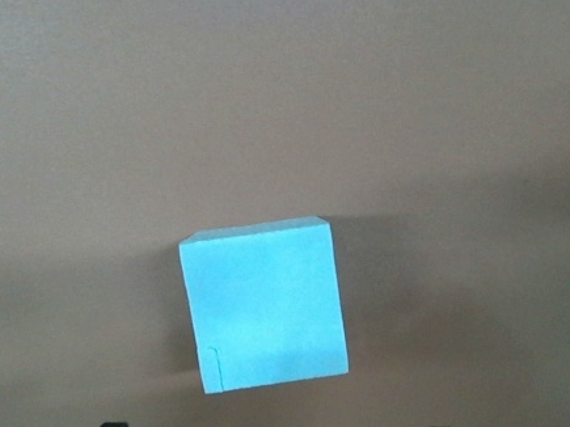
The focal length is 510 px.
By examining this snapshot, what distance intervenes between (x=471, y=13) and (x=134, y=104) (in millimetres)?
157

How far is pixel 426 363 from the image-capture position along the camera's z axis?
272 millimetres

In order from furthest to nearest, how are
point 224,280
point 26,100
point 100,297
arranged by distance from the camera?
point 100,297, point 26,100, point 224,280

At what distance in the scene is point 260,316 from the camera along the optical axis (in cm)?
19.2

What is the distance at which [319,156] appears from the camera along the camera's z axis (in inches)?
9.61

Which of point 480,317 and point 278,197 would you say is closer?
point 278,197

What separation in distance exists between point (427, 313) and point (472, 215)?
57 millimetres

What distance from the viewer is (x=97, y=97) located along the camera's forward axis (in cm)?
23.4

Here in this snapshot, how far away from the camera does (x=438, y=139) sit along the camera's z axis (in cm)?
24.5

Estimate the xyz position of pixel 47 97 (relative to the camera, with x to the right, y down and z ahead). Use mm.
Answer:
(-104, -50, 233)

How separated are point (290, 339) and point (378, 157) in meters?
0.101

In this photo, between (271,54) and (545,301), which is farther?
(545,301)

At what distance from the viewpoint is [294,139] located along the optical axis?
242 mm

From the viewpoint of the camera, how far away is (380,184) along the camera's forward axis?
0.816ft

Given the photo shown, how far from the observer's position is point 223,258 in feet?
0.623

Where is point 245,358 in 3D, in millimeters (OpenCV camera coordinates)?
(-15, 56, 195)

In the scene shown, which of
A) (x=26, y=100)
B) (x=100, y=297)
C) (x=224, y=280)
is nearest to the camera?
(x=224, y=280)

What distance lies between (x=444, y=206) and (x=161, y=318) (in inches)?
6.07

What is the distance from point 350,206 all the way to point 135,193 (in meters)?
0.102

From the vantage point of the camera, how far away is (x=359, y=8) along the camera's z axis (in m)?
0.231

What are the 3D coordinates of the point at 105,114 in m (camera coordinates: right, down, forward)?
(-0.080, -0.044, 0.235)

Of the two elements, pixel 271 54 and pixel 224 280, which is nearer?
pixel 224 280

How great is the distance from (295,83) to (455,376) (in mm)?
180
